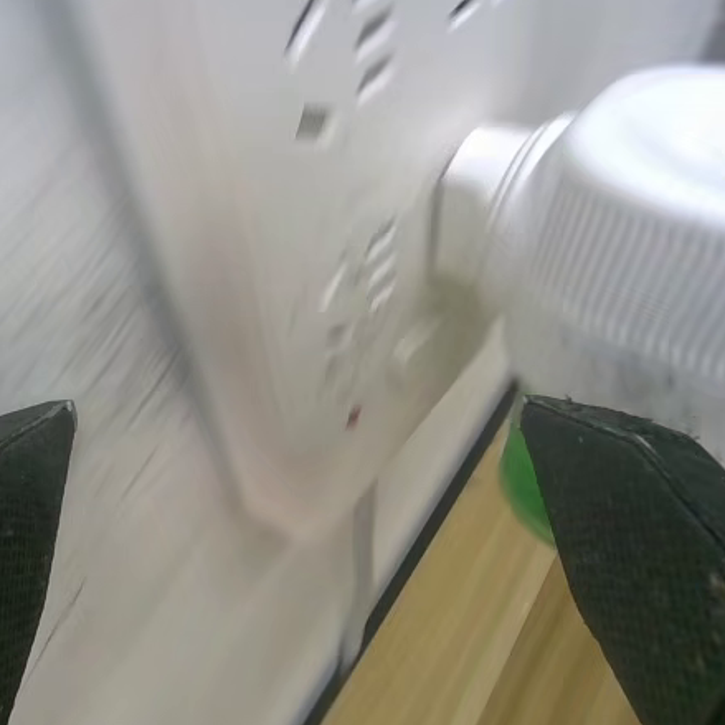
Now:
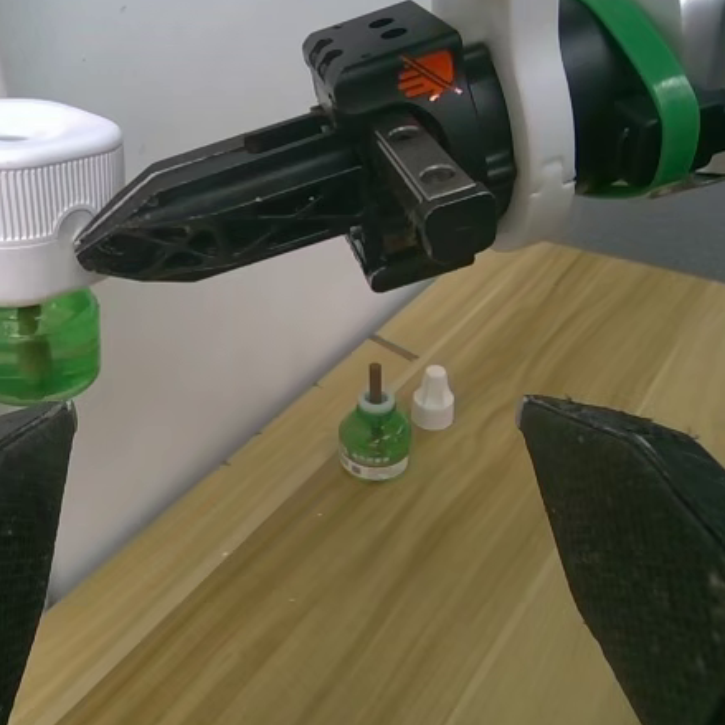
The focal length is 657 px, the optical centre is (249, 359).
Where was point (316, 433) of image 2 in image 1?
hidden
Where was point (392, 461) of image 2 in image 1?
hidden
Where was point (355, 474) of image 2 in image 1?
hidden
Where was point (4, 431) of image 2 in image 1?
on the gripper
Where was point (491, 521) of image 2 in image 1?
out of view
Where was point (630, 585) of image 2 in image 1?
on the gripper
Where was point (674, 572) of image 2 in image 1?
on the gripper
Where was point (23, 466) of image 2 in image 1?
on the gripper
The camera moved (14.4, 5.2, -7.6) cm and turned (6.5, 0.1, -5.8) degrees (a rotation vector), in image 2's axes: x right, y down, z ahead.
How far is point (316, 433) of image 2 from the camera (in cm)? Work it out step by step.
Match in image 1: hidden, so can't triangulate
Depth by eye ≈ 47.1 cm
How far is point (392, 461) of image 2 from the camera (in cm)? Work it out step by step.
Match in image 1: hidden, so can't triangulate
Depth by eye ≈ 42.2 cm
